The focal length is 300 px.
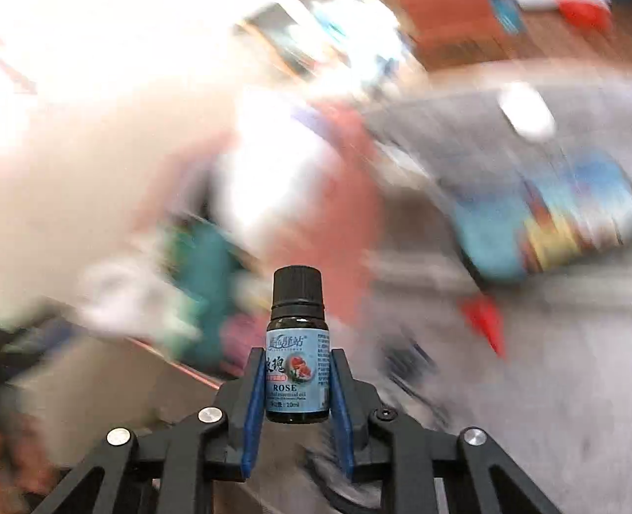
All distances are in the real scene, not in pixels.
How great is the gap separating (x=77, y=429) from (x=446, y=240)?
0.65 meters

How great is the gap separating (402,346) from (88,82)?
67.7 centimetres

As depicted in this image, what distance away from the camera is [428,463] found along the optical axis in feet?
0.18

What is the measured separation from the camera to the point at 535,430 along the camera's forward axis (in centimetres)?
18.1

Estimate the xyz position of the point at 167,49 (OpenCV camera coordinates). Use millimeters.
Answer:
(-322, -478, 512)

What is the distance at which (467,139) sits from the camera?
1.230ft

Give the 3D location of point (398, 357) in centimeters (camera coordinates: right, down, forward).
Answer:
(8.7, 10.2, 29.6)

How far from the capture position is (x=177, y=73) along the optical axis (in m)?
0.54

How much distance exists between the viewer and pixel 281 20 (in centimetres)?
69.6

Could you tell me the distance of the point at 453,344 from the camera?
271 mm

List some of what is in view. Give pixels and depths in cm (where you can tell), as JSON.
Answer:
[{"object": "orange box", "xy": [347, 206]}, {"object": "small dark rose oil bottle", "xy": [296, 338], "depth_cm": 10.4}]

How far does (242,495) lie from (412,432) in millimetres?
295

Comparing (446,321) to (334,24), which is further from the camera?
(334,24)

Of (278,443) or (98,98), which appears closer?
(278,443)

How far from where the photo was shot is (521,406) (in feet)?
0.66

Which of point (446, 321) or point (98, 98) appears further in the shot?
point (98, 98)

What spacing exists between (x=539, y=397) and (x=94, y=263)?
0.62 m

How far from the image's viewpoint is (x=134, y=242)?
1.549 feet
